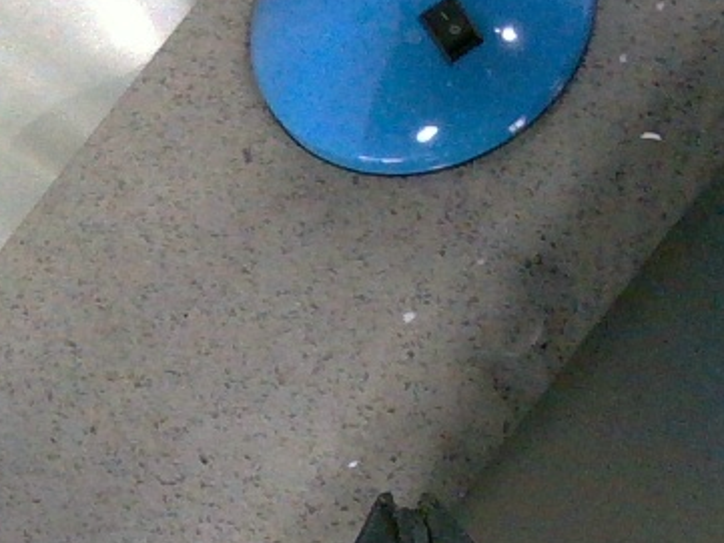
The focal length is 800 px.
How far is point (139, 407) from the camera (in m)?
0.33
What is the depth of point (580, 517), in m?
0.26
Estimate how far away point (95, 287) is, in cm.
34.8
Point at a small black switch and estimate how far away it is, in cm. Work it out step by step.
Position in the image: (446, 17)
Edge pixels: (435, 4), (467, 51)
Apparent span = √((467 - 435)² + (51 - 4)²) = 57 px
Actual span ≈ 2.1 cm
Distance = focal length × actual span / apparent span = 800 × 2.1 / 57 = 29.5 cm
